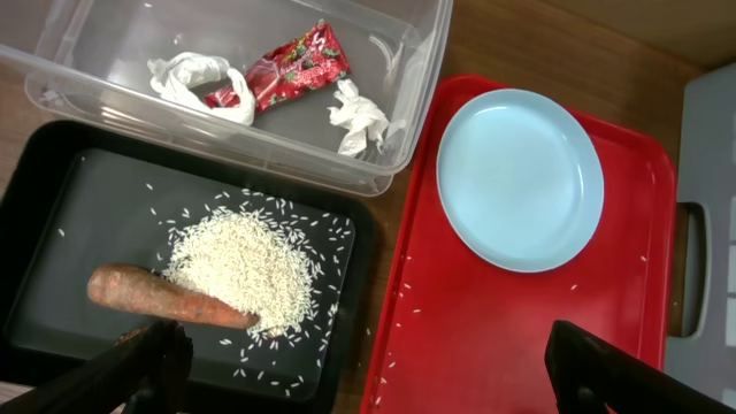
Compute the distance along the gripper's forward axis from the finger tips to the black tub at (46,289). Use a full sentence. Ignoring sideways offset, the black tub is ahead of the fingertips along the tool axis by 163 millimetres.
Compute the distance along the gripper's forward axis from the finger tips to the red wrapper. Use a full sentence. Ignoring sideways offset, the red wrapper is ahead of the fingertips along the tool axis by 292 millimetres.
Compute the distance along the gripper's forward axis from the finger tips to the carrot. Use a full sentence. Ignoring sideways offset, the carrot is ahead of the fingertips along the tool axis by 156 millimetres.
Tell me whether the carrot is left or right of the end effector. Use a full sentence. Measured against the claw, the carrot lies left.
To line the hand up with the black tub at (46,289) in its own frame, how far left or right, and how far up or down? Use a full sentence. To center the black tub at (46,289) on the tool axis, the gripper moves 255 millimetres to the left and 115 millimetres down.
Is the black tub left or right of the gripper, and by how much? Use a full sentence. Taken left-right from the claw, the black tub is located 255 millimetres to the left.
